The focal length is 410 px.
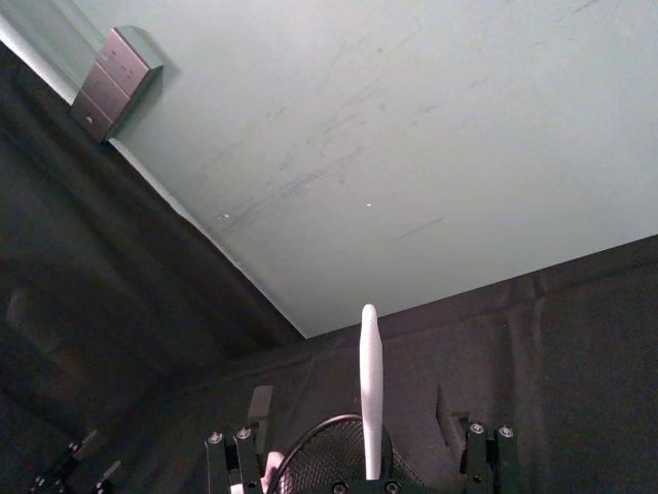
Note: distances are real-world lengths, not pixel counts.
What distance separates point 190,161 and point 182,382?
0.465m

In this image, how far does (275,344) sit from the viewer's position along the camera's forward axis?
1.040 meters

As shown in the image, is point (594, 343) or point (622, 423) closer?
point (622, 423)

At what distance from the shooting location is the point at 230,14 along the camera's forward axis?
657mm

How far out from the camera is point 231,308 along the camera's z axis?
100.8 centimetres

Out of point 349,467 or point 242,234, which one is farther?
point 242,234

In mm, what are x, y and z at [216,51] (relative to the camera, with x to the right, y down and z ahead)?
(-195, -343, 704)

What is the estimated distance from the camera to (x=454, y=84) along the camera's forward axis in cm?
60.3

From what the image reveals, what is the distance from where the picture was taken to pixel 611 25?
0.500 metres

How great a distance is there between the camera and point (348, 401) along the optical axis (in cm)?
43.3

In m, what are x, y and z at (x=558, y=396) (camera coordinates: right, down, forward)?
(0.166, 0.107, 0.289)

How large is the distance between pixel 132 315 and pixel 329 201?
526mm

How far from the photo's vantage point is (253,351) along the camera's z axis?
1.041 m

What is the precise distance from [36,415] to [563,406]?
36.55 inches

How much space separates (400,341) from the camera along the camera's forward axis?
0.449m

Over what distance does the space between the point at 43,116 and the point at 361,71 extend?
688mm

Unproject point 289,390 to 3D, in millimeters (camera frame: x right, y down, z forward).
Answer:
(-50, 183, 520)

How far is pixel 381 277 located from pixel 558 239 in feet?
1.139

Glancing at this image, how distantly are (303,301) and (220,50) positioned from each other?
0.589 meters

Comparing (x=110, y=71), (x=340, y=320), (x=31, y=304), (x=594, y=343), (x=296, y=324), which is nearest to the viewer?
(x=594, y=343)

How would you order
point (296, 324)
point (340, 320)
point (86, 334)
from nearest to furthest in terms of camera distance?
point (86, 334), point (340, 320), point (296, 324)

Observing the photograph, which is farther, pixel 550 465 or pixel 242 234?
pixel 242 234

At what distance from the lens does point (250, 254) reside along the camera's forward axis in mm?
991
